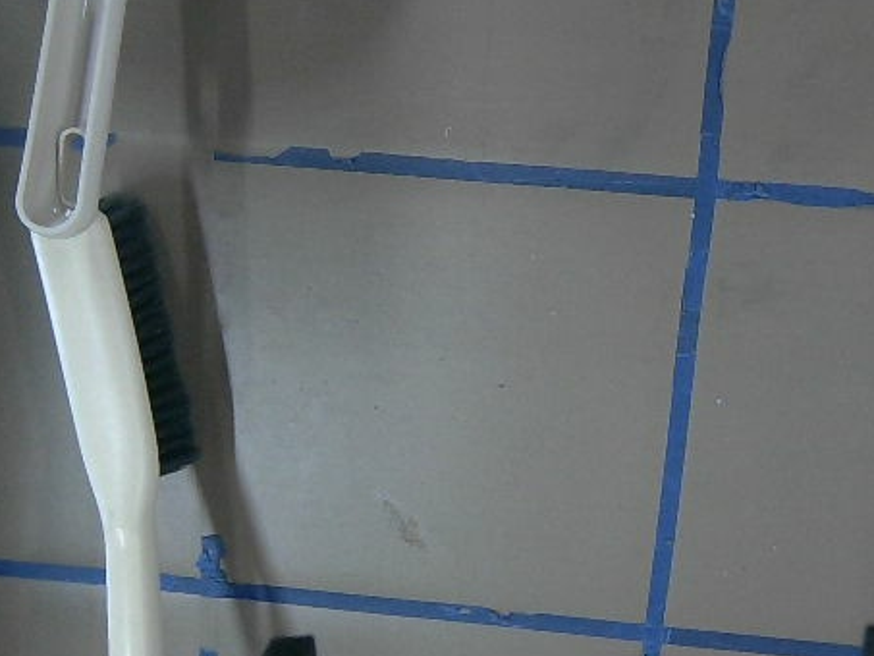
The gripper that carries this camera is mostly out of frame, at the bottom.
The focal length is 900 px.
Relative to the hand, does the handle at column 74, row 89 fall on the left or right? Confirmed: left.
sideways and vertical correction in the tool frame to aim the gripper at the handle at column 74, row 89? Go 20.3 cm to the left and 13.5 cm up.
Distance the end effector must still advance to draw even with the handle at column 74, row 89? Around 24.0 cm to go.
